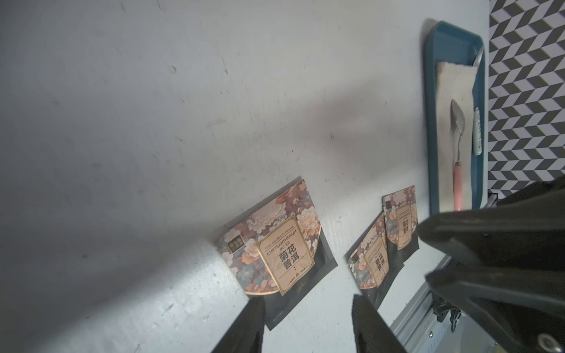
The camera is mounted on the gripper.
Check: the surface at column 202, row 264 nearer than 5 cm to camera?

No.

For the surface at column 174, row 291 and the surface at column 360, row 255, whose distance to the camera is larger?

The surface at column 360, row 255.

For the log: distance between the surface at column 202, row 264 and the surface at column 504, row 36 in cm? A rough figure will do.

72 cm.

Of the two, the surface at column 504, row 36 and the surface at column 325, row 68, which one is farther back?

The surface at column 504, row 36.

